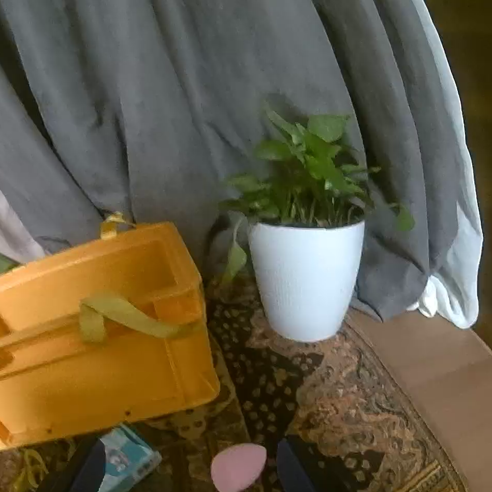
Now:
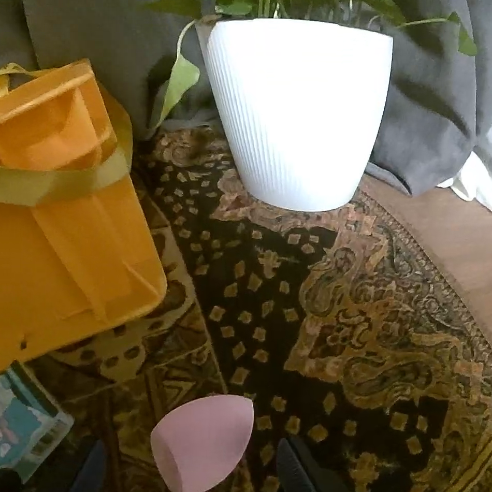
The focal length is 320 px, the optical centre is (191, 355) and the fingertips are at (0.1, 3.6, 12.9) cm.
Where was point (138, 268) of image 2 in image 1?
[204, 375]
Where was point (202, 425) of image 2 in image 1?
[236, 459]
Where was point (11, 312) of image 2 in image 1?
[127, 391]
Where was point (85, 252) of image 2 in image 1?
[181, 364]
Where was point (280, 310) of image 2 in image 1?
[284, 404]
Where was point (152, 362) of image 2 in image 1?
[209, 430]
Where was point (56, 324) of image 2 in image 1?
[152, 403]
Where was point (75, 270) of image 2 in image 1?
[175, 373]
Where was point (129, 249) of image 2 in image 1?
[201, 363]
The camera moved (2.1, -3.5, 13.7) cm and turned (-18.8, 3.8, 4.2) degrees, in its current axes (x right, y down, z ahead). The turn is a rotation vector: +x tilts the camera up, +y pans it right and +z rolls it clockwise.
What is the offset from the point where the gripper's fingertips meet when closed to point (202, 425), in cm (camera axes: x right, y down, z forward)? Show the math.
Match in image 1: (236, 459)
Lens distortion: small
Corrected for the turn = (236, 459) rotated by (18.8, -3.8, -4.2) degrees = (216, 348)
Disparity in y = 348 - 425 = -77 px
Pixels from centre = 348 - 355 = -7 px
Depth = (focal length * move down - pixels from centre * move ahead) / disparity = (320 * (-3.5) - (-7) * 13.7) / (-77) = (-1120 - (-95.9)) / (-77) = -1024.1 / (-77) = 13.3 cm
Right of the camera = (x - centre x) * depth / focal length = (202 - 191) * 13.3 / 320 = 0.5 cm
Down from the camera = (y - centre y) * depth / focal length = (425 - 355) * 13.3 / 320 = 2.9 cm
Offset = (right, down, depth) - fingertips = (0.5, 2.9, 13.3) - (0.1, 3.6, 12.9) = (0.4, -0.7, 0.4) cm
Between the fingers? yes
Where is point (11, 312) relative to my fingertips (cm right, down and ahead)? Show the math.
Match in image 1: (127, 391)
Lens distortion: too large to triangulate
Estimated depth ~ 16.9 cm
Right of the camera ~ -10.8 cm
Down from the camera ~ -2.6 cm
Offset = (right, down, depth) - fingertips = (-10.8, -2.6, 16.9) - (0.1, 3.6, 12.9) = (-10.9, -6.2, 4.0) cm
Between the fingers? no
